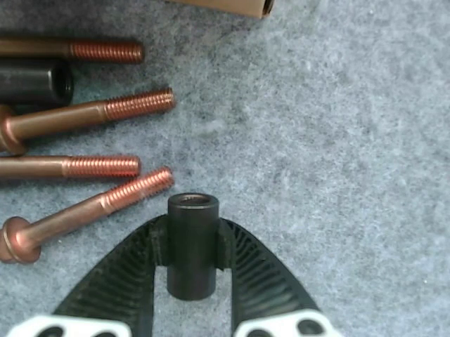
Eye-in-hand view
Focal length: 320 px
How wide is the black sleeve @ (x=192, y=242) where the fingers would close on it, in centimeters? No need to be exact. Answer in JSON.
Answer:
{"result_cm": 2}
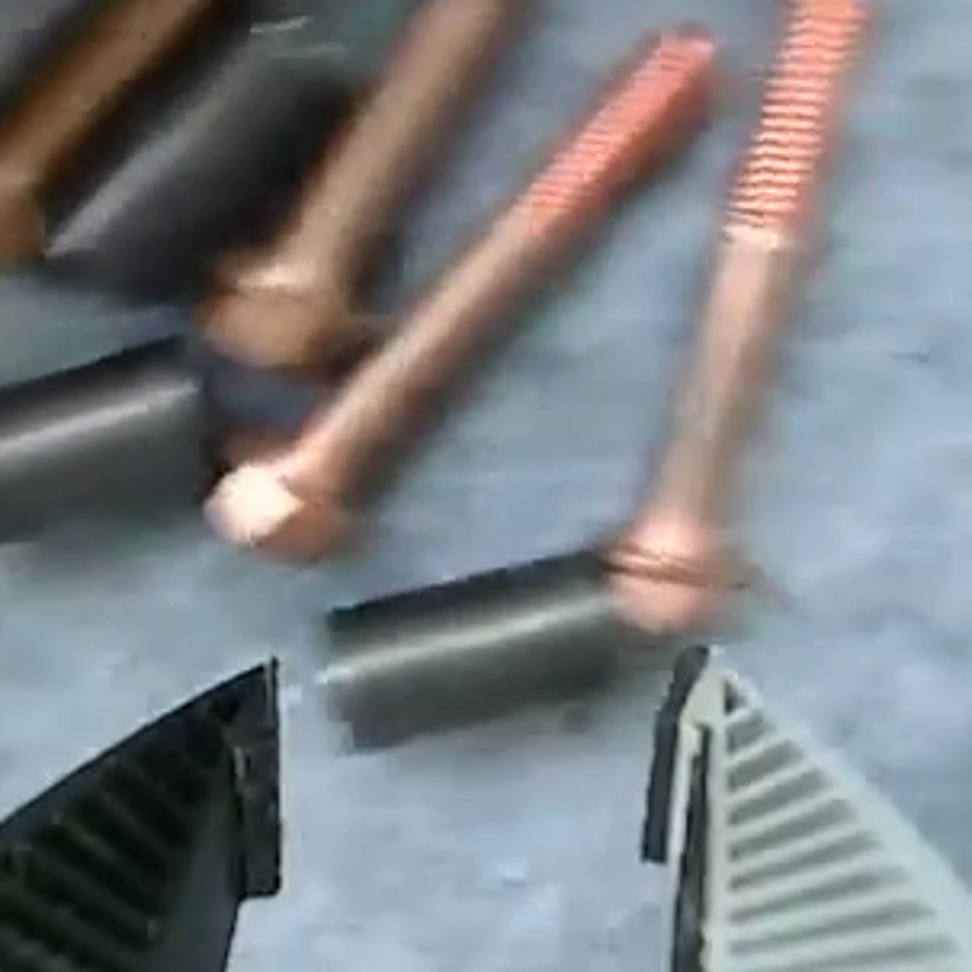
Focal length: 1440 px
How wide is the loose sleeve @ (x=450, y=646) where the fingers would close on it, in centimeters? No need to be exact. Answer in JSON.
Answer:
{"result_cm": 2}
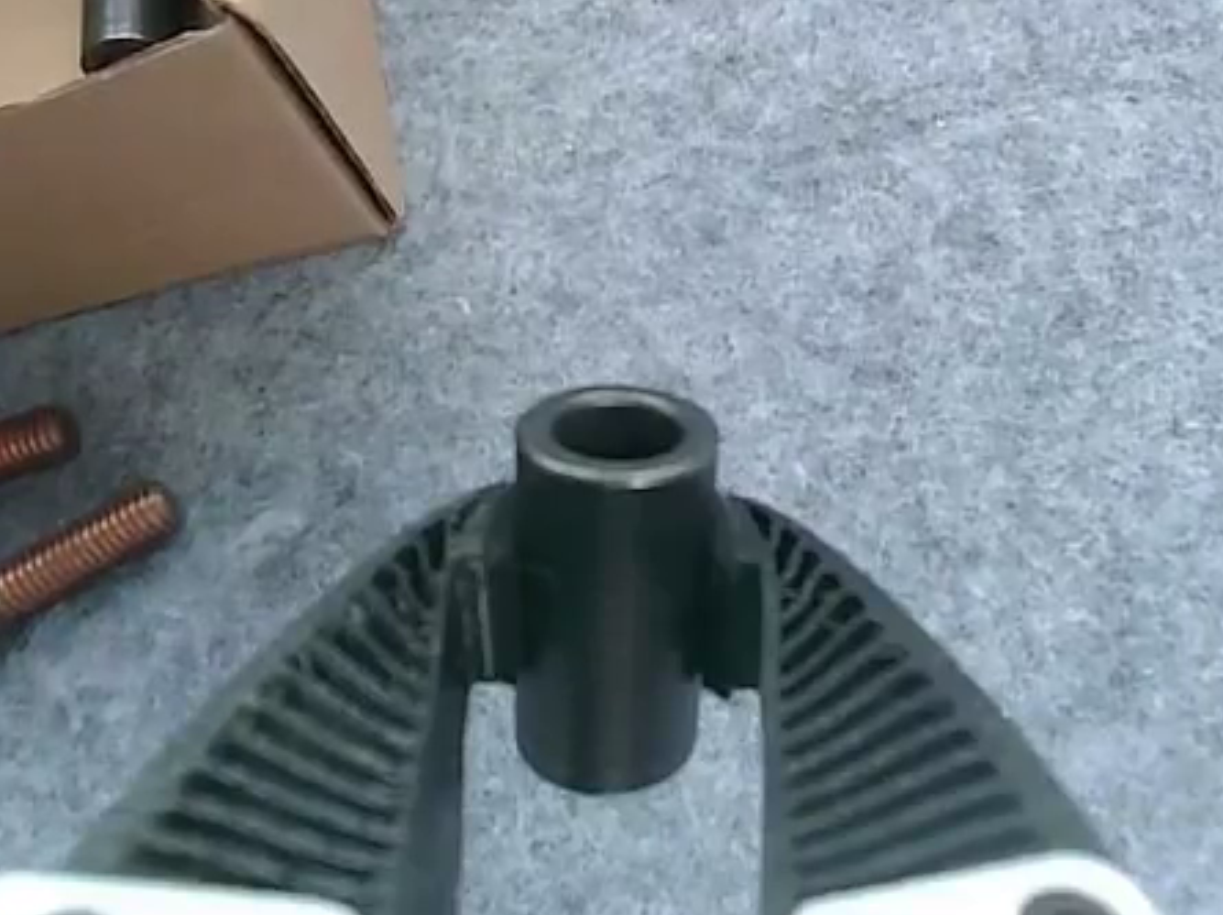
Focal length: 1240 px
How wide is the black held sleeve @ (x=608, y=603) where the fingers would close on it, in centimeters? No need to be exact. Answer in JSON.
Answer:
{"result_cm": 2}
